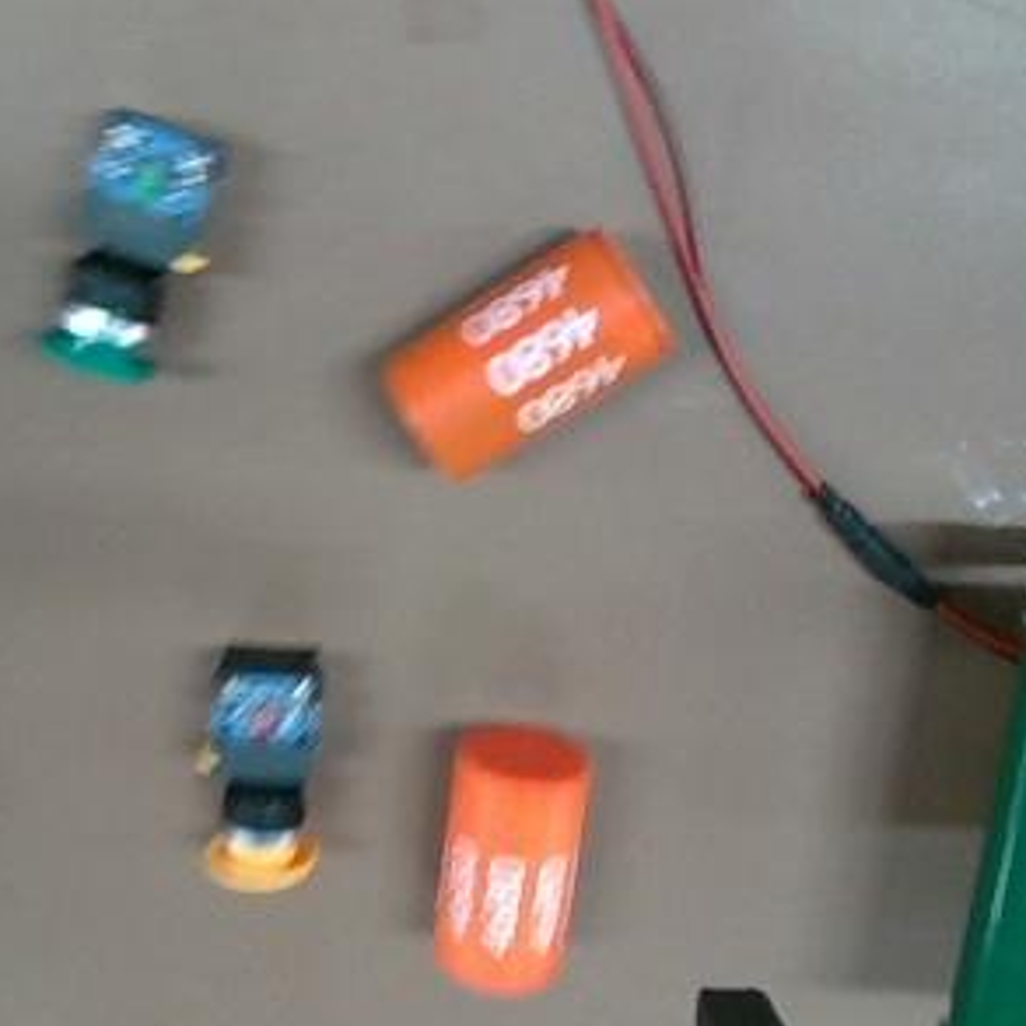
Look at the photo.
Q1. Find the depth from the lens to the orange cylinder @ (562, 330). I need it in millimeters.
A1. 399 mm

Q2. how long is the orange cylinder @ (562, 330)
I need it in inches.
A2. 3.2 in

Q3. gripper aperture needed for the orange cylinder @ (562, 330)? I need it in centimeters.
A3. 4.4 cm

